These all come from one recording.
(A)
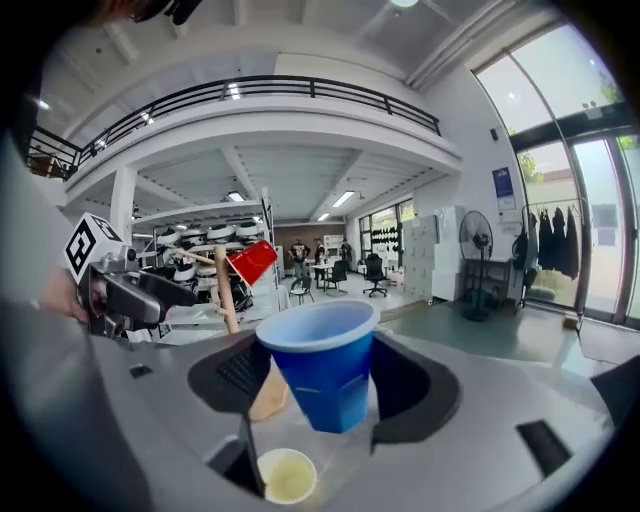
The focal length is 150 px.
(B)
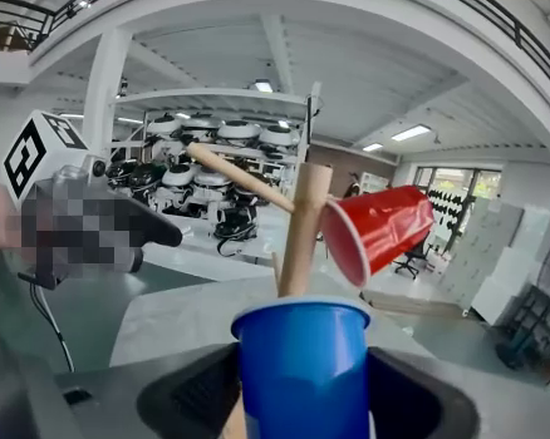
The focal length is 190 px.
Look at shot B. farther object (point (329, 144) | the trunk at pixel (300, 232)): point (329, 144)
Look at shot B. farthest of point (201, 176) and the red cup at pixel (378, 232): point (201, 176)
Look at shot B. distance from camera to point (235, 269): 213 centimetres
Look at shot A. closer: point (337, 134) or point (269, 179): point (337, 134)
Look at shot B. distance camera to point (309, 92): 325 centimetres
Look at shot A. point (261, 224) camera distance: 161 centimetres
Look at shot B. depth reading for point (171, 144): 147 centimetres
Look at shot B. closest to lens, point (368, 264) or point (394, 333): point (368, 264)
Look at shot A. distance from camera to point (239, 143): 139 centimetres
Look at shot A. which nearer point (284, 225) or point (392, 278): point (392, 278)
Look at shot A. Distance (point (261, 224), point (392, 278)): 395 centimetres
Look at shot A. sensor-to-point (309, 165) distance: 258 centimetres
